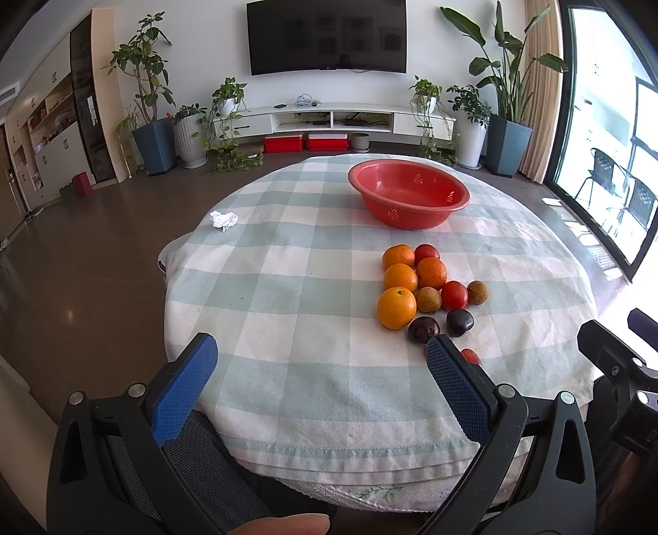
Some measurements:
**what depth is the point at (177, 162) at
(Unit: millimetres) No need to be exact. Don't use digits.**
two thousand one hundred eighty millimetres

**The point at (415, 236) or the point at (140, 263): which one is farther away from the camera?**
the point at (140, 263)

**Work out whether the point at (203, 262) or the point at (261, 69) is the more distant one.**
the point at (261, 69)

